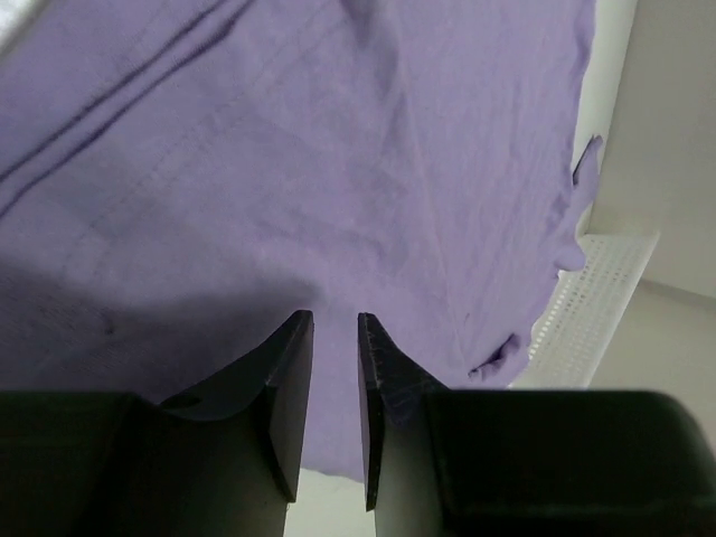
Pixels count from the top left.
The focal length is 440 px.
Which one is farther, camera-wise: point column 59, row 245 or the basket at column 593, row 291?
basket at column 593, row 291
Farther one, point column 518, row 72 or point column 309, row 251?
point column 518, row 72
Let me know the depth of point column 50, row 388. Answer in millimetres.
98
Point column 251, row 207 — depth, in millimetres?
125
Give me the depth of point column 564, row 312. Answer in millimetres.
680
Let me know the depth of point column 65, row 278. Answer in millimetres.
91
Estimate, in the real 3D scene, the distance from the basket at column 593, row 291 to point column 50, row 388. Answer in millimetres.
732
